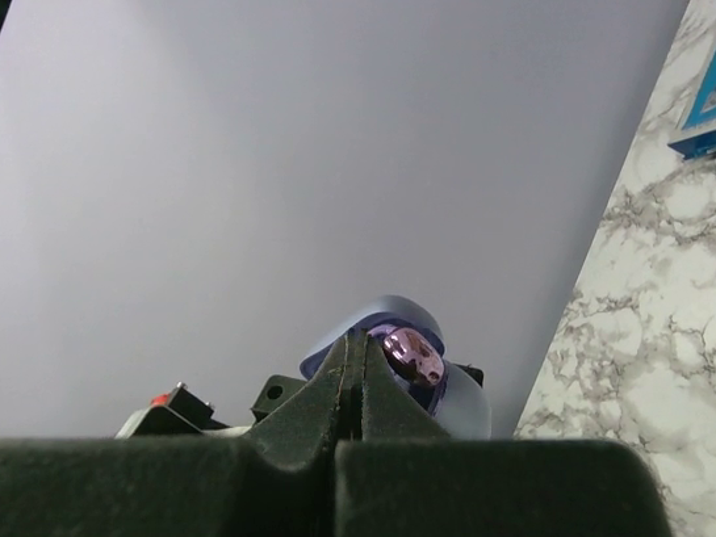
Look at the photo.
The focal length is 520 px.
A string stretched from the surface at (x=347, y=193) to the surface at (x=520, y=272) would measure 28.3 cm.
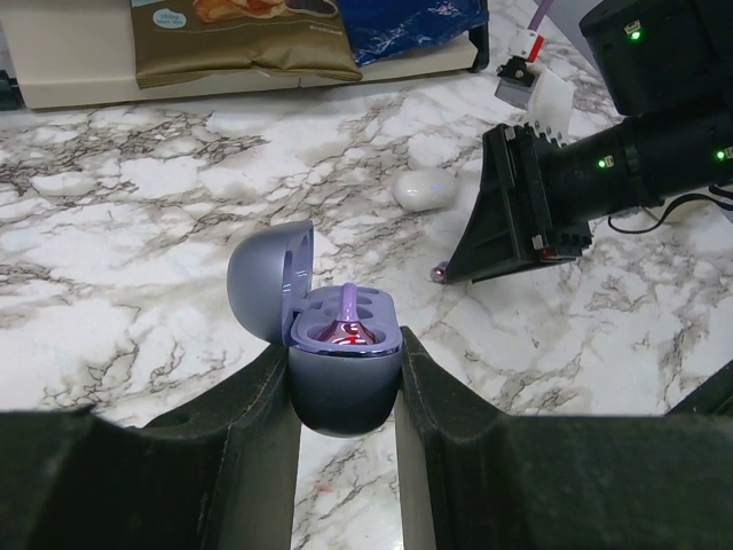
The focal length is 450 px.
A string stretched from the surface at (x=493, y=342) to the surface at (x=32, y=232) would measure 35.6 cm.
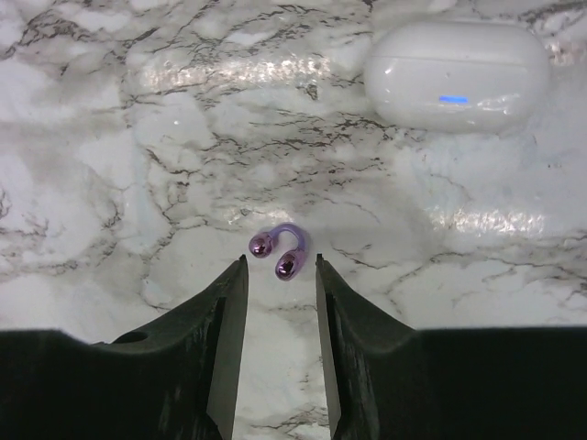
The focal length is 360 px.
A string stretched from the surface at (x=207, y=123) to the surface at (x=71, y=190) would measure 9.8 cm.
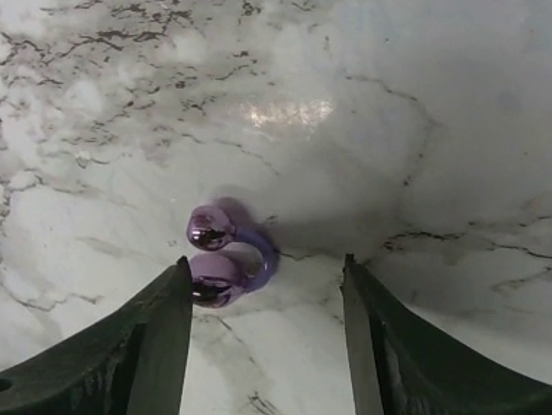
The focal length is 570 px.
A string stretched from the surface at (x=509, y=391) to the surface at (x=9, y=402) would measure 5.9 cm.
